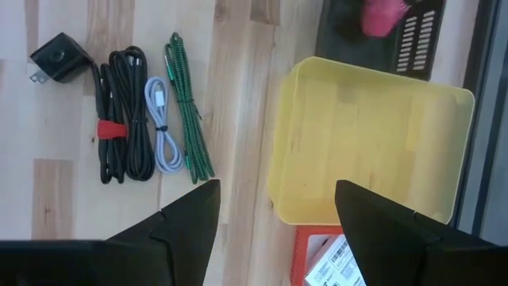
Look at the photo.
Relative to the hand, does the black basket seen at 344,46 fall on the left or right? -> right
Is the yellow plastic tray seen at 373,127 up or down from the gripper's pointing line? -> down
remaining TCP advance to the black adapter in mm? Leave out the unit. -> 165
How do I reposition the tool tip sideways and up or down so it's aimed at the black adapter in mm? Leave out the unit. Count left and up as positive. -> (197, 45)
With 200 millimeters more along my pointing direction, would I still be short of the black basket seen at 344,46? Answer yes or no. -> Yes
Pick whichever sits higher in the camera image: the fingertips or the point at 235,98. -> The point at 235,98
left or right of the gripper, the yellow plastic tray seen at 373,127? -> right
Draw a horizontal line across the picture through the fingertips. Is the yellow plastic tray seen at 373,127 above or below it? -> Above
